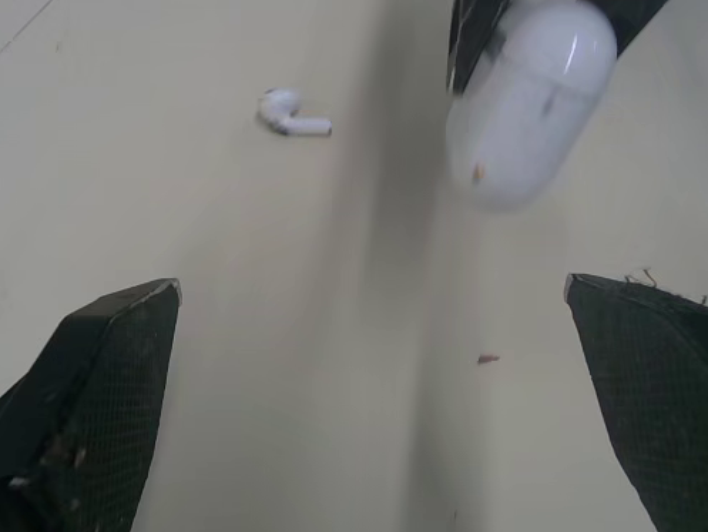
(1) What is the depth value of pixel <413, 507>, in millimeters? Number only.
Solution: 149
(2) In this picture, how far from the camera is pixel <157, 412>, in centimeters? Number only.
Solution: 8.6
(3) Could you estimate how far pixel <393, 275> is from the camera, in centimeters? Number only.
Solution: 18.9
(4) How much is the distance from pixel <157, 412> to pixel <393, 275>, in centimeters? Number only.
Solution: 11.4
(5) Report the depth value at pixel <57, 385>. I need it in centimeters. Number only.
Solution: 6.2
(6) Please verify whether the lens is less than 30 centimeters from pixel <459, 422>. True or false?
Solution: true
